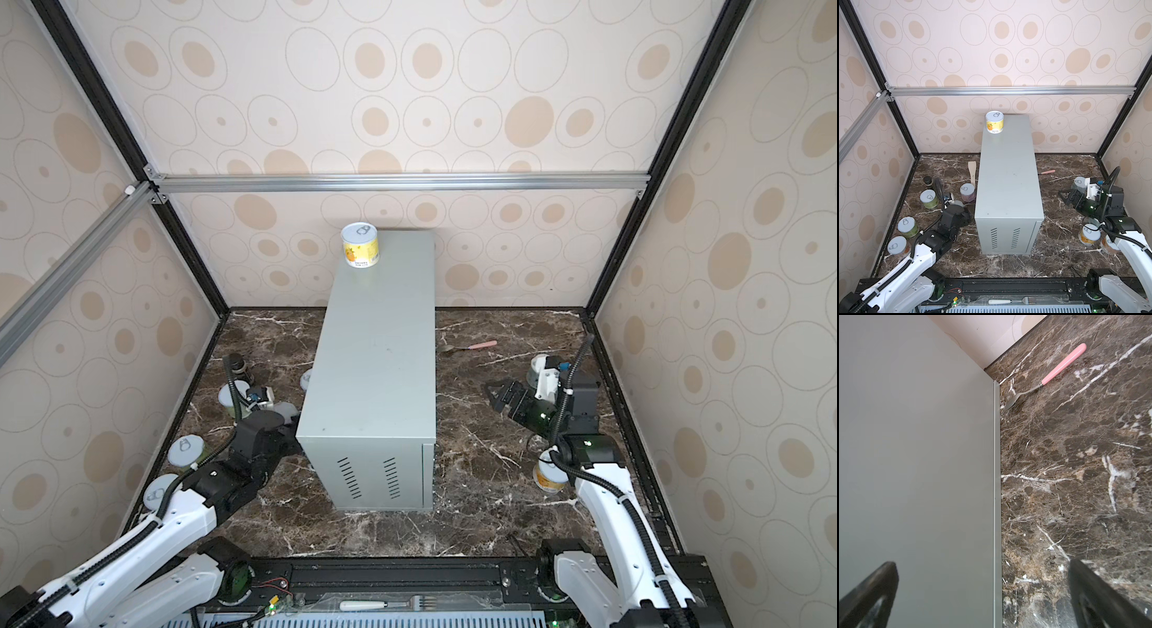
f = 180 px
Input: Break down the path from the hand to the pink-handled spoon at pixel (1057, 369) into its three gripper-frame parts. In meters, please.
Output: 0.140 meters to the right, 0.097 meters up, 0.298 meters forward
